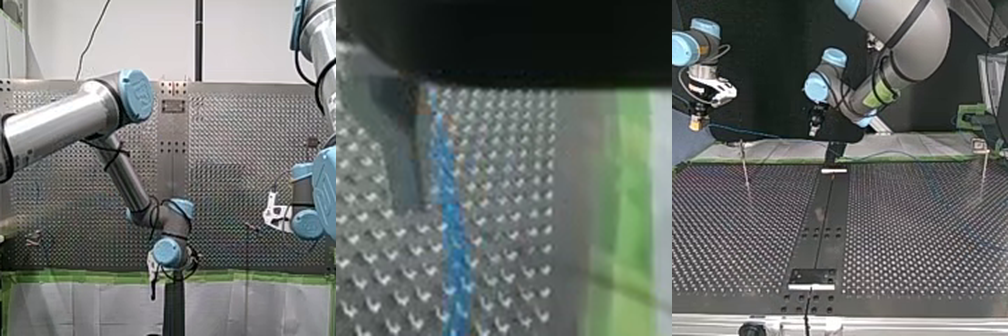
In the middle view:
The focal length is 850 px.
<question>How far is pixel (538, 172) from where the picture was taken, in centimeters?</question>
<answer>Maybe 54.3 cm.</answer>
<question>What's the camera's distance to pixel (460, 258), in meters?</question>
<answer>0.425 m or so.</answer>
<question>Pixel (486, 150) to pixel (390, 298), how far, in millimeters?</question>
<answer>175 mm</answer>
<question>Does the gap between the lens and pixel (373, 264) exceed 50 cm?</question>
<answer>no</answer>
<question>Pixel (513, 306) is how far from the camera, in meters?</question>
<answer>0.412 m.</answer>
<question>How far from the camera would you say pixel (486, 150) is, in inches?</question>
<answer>Close to 21.1 in.</answer>
